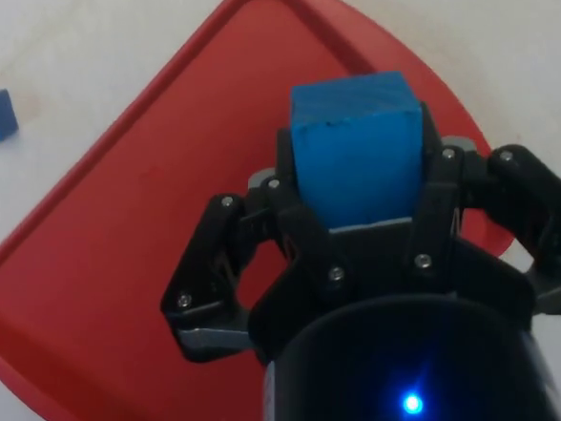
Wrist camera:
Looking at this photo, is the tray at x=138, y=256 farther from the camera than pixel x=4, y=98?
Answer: yes
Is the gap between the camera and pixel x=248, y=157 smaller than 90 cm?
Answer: yes
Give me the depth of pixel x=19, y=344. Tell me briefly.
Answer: 45.1 cm or so.
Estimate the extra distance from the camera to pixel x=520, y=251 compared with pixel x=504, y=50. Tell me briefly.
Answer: That's about 6.4 cm.
